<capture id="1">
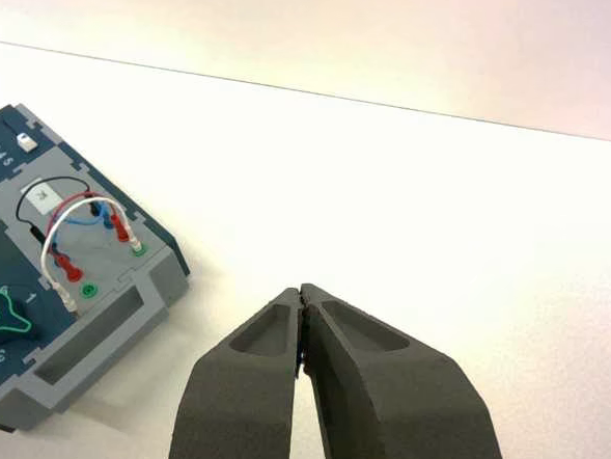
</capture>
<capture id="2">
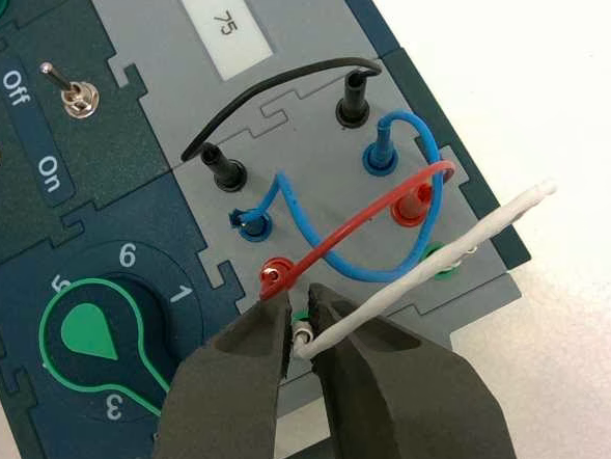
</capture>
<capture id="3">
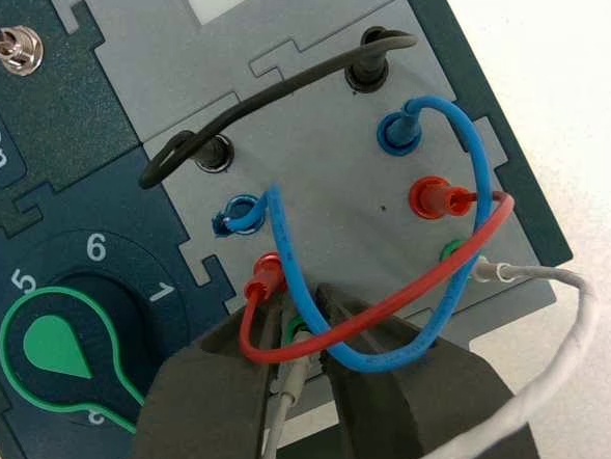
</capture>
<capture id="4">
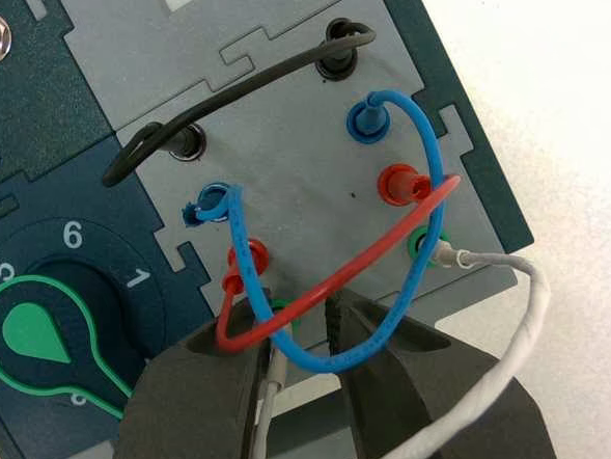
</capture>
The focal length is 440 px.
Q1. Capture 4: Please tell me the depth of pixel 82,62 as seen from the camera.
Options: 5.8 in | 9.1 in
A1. 5.8 in

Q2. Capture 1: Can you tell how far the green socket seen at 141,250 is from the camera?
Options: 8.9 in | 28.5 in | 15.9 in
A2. 15.9 in

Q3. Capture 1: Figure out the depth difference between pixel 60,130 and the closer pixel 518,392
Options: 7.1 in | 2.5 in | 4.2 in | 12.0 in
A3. 7.1 in

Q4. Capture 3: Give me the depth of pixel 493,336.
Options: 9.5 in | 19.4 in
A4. 9.5 in

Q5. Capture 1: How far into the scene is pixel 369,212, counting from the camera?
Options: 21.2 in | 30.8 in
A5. 21.2 in

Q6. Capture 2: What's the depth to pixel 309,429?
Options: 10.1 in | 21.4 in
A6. 10.1 in

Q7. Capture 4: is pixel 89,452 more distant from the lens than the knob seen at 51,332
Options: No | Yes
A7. Yes

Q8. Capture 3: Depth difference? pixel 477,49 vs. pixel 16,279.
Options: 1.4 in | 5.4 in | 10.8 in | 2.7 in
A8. 2.7 in

